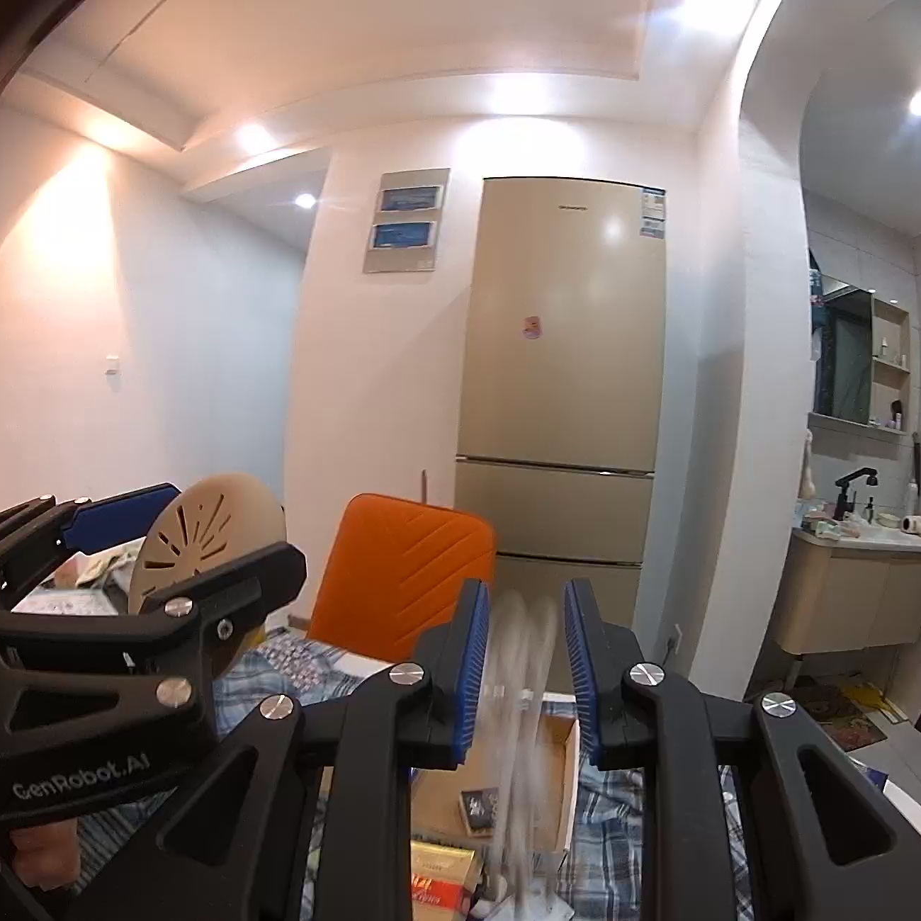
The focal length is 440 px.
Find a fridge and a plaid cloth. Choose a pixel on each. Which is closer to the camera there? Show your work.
Fridge: pixel (563, 353), depth ≈ 106.7 cm
Plaid cloth: pixel (611, 823), depth ≈ 29.6 cm
Comparison: 29.6 < 106.7
Closer to the camera: plaid cloth
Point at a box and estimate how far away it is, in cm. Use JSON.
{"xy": [438, 820], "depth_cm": 28.8}
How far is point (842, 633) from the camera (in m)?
1.15
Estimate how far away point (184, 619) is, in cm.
6.6
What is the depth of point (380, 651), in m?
0.75
